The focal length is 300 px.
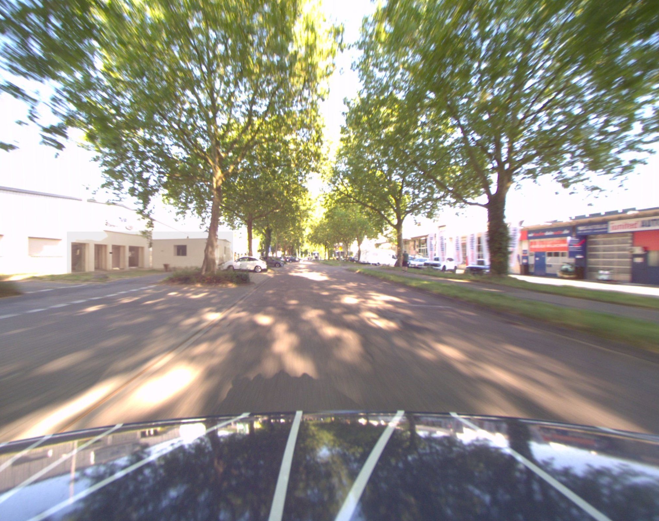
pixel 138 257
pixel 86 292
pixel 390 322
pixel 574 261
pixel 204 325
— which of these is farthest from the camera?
pixel 138 257

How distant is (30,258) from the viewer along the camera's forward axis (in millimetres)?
17991

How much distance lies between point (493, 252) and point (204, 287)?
47.6 feet

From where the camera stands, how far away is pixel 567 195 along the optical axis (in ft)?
58.5

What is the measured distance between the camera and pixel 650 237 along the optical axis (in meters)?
23.6

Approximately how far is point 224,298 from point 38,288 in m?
7.81

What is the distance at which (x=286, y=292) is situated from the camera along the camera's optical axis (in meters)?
13.5

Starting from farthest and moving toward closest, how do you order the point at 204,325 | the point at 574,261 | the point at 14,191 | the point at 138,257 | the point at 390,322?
1. the point at 138,257
2. the point at 574,261
3. the point at 14,191
4. the point at 390,322
5. the point at 204,325

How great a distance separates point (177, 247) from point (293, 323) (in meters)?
40.0

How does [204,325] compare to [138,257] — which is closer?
[204,325]

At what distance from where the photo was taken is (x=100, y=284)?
42.3ft

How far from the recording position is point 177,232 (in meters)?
41.8

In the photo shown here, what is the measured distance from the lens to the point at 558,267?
3110 centimetres

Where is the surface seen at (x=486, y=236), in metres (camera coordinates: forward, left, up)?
(18.40, -8.84, 1.39)

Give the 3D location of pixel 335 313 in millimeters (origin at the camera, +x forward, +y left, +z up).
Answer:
(9762, -119, -1723)

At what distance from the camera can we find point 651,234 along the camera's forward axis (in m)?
23.4

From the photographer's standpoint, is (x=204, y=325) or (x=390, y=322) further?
(x=390, y=322)

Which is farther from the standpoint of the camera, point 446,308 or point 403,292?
point 403,292

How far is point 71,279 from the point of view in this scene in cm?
1323

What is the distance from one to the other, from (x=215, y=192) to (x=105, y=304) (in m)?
8.27

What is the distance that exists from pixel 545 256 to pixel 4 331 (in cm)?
3911

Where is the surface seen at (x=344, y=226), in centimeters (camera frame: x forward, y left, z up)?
(4667, -192, 523)

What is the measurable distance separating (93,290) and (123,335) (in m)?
7.90
